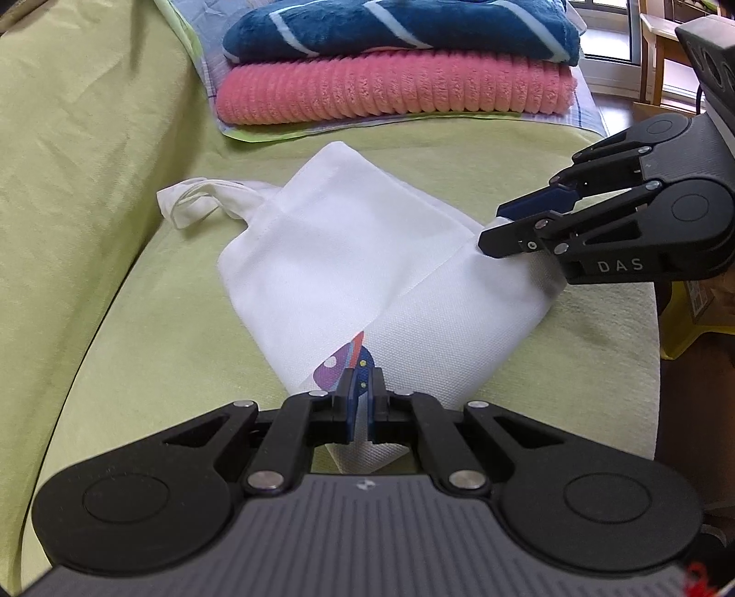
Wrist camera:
Say which is nearer to the lens: the white cloth shopping bag at (349, 257) or the pink ribbed towel at (394, 87). Use a full sentence.
The nearer to the camera, of the white cloth shopping bag at (349, 257) and the pink ribbed towel at (394, 87), is the white cloth shopping bag.

Estimate depth: the spot at (285, 142). Roughly is fine. Use a full sentence.
The picture puts the spot at (285, 142) at a depth of 466 millimeters.

What's the camera's distance to the blue towel at (400, 28)? Roughly is fine. Use a full sentence.
Along the camera's viewing axis, the blue towel at (400, 28) is 291 millimeters out.

How far away from the viewer does the spot at (505, 327) sit? Roughly is fine. Use a full sentence.
Seen from the camera, the spot at (505, 327) lies at a depth of 176 millimeters.

If you measured straight from the blue towel at (400, 28) to the white cloth shopping bag at (349, 257) with a ruler, what would you get? Roughly is fine. Use a full sentence.
The direct distance between the blue towel at (400, 28) and the white cloth shopping bag at (349, 257) works out to 284 millimeters.

The spot at (572, 426) — depth? Roughly is fine. Use a full sentence.
The spot at (572, 426) is at a depth of 151 millimeters.

Check if the spot at (428, 404) is closer to camera than the spot at (273, 464).
nope

For this image, determine the depth of the spot at (128, 300). Roughly is fine. Use a full sentence.
Along the camera's viewing axis, the spot at (128, 300) is 350 millimeters out.

